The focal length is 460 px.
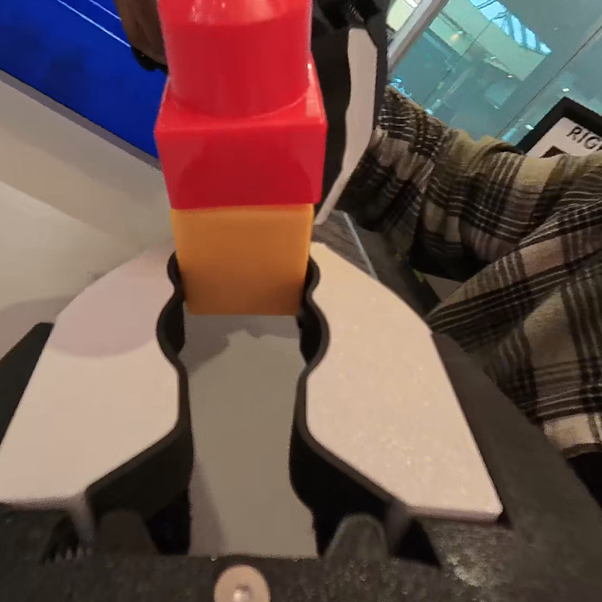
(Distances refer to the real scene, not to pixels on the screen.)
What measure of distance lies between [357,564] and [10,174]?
41.5 cm

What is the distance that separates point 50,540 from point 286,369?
357 millimetres

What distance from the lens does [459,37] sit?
4.182 metres

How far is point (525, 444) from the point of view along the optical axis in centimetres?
7.7

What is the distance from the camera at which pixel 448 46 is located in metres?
4.227

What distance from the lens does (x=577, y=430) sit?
340 millimetres

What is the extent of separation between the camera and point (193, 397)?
12.53 inches

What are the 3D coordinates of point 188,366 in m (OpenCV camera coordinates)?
(-0.086, 0.049, 0.334)

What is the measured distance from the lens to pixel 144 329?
8.9cm

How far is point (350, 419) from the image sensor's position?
3.02 inches

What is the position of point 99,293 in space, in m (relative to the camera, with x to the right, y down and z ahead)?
(-0.045, -0.002, 0.097)

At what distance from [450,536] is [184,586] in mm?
34

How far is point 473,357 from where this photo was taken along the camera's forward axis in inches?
16.65

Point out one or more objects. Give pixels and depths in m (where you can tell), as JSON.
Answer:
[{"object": "glass walls", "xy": [587, 41]}, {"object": "red block", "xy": [241, 65], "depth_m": 0.075}]
